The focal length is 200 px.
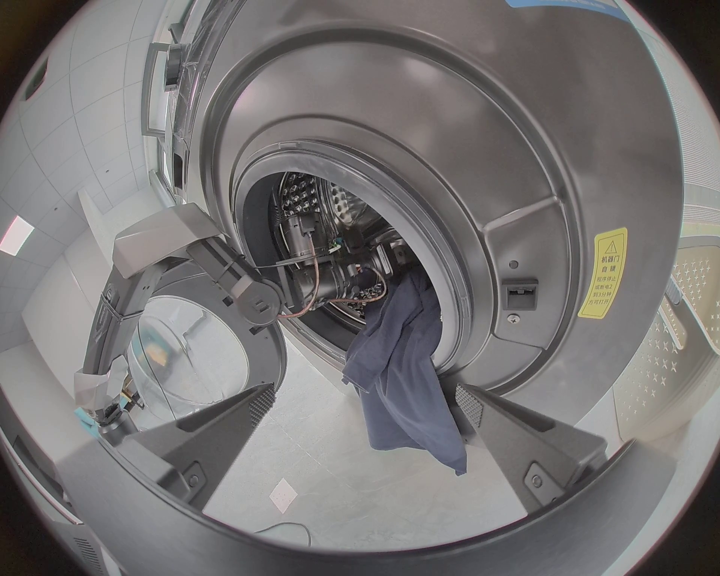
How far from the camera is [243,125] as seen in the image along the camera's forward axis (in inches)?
4.67

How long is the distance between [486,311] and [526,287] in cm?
3.4

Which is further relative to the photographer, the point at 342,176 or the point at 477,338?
the point at 477,338

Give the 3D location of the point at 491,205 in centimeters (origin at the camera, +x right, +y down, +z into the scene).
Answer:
(6.4, -4.1, 8.1)

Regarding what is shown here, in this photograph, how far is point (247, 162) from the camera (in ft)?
0.48

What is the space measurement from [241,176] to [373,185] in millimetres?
148

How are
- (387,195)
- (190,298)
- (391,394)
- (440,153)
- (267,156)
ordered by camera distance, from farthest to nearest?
(190,298)
(391,394)
(267,156)
(387,195)
(440,153)

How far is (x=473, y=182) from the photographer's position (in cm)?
7.9

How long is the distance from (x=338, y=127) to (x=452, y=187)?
0.07 meters

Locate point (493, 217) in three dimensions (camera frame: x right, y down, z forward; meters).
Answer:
(0.067, -0.036, 0.084)

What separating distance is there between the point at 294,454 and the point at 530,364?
0.72 m

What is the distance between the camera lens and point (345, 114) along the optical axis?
85mm

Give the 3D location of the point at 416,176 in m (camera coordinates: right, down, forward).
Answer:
(0.029, -0.059, 0.093)

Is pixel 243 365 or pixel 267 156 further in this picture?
pixel 243 365

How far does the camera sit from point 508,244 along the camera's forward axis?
0.09 metres

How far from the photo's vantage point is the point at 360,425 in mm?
525

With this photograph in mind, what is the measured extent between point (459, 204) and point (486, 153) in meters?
0.03

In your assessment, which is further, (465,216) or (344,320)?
(344,320)

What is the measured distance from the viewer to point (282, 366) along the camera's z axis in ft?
1.28

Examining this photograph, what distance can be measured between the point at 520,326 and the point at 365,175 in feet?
0.47

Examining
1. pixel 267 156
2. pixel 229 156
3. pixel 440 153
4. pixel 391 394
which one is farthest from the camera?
pixel 391 394

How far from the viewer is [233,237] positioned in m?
0.28

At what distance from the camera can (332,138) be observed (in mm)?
100
